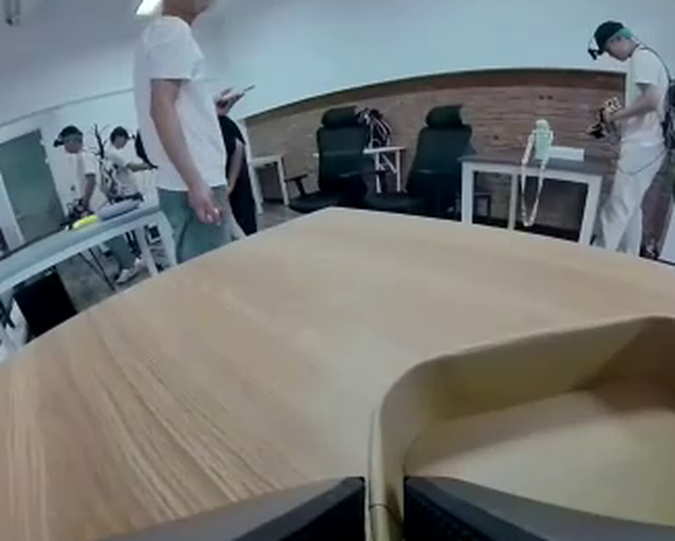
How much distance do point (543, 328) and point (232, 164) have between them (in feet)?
7.160

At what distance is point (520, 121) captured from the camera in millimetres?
2124

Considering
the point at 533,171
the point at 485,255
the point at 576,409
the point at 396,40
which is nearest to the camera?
the point at 576,409

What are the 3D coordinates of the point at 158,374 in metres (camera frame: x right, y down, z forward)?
(-0.151, 0.081, 0.236)

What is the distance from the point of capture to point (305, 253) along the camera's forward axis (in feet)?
1.433

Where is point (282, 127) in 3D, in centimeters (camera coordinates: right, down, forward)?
(-73.6, -187.2, 400.8)

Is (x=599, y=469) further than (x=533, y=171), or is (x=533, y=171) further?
(x=533, y=171)

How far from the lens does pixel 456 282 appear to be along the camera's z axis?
0.305m

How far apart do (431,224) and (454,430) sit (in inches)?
16.14

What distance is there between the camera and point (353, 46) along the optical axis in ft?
9.261

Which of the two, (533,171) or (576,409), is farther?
(533,171)

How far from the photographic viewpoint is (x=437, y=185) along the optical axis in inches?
74.29

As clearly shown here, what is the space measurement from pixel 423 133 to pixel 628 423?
242.5 centimetres

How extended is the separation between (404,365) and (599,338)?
0.409 feet

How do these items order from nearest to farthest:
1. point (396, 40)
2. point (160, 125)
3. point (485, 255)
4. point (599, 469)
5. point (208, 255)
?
1. point (599, 469)
2. point (485, 255)
3. point (208, 255)
4. point (160, 125)
5. point (396, 40)

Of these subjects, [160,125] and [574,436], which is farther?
[160,125]

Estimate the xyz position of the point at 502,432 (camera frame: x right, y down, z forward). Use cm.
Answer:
(7.6, 7.4, 11.8)

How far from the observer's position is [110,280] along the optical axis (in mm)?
2812

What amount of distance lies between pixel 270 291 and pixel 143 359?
145 mm

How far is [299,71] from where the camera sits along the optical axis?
3.396 meters

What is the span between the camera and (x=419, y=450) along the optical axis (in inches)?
4.84

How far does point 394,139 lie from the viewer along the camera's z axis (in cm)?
300.8

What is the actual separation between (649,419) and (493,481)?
91mm
